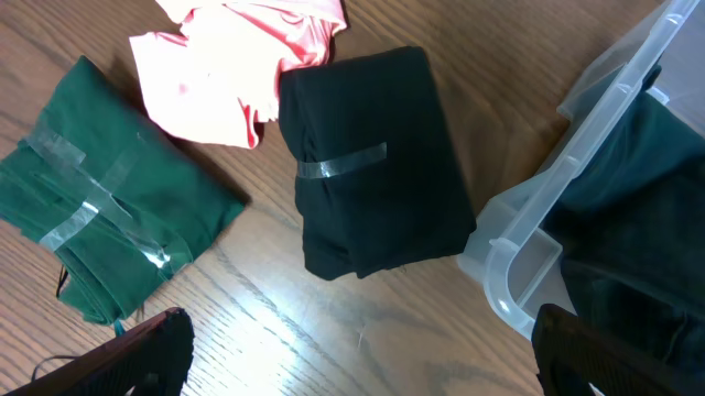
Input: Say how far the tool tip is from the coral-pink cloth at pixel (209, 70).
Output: 27.1cm.
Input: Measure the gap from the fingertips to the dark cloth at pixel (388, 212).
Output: I estimate 17.8cm.
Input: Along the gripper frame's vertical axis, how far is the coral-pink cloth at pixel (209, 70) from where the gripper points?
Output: Shift 3.8cm up.
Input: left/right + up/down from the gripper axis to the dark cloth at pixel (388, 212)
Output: Go 2.5cm right and 5.6cm down.
